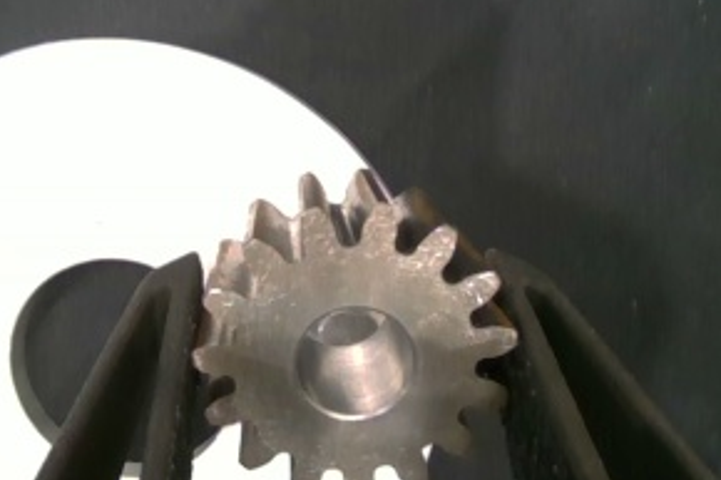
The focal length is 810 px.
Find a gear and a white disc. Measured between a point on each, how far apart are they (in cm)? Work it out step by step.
Gear: at (329, 399), depth ~ 10.6 cm
White disc: at (100, 145), depth ~ 16.5 cm
Offset across the image ~ 6.2 cm
Depth offset = 16.5 - 10.6 = 5.9 cm
Straight-line distance = sqrt(offset across the image**2 + depth offset**2) = sqrt(6.2**2 + 5.9**2) = 8.6 cm
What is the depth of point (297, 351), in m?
0.103
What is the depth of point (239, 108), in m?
0.159
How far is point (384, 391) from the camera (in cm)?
10.5
